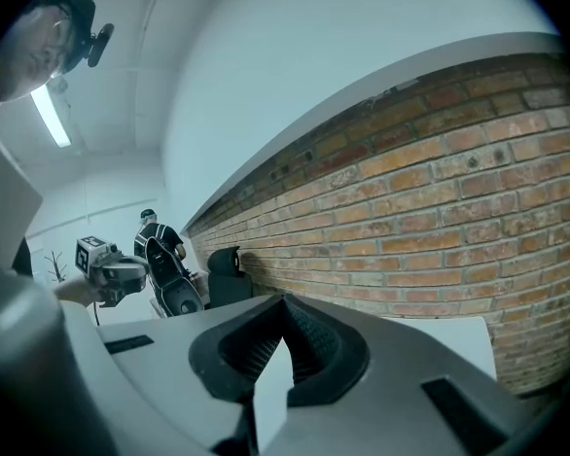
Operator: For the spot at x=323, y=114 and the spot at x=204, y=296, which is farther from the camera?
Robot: The spot at x=204, y=296
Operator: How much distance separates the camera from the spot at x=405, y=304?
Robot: 381mm
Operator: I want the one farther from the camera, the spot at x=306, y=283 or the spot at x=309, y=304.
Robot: The spot at x=306, y=283
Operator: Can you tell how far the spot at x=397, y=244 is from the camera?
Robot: 371mm
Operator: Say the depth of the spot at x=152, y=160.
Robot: 2010mm
